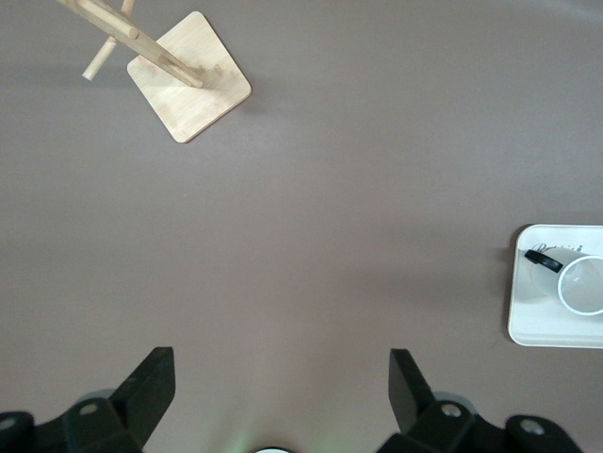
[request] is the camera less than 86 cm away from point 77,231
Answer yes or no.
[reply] yes
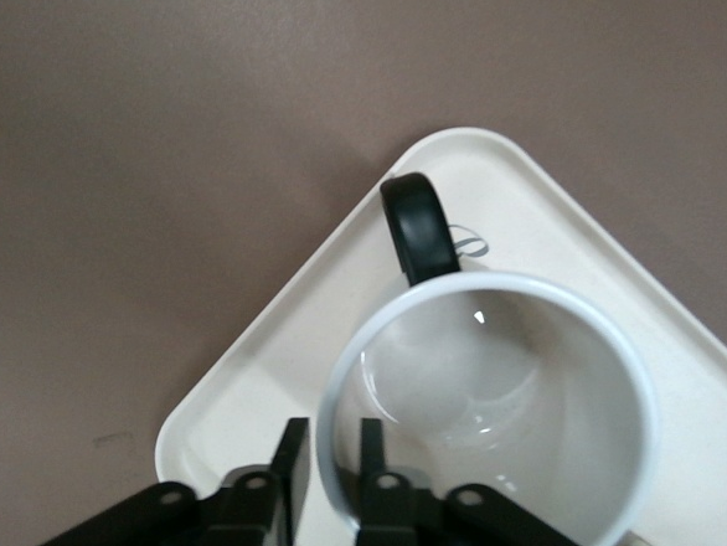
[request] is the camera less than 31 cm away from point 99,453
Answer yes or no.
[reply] yes
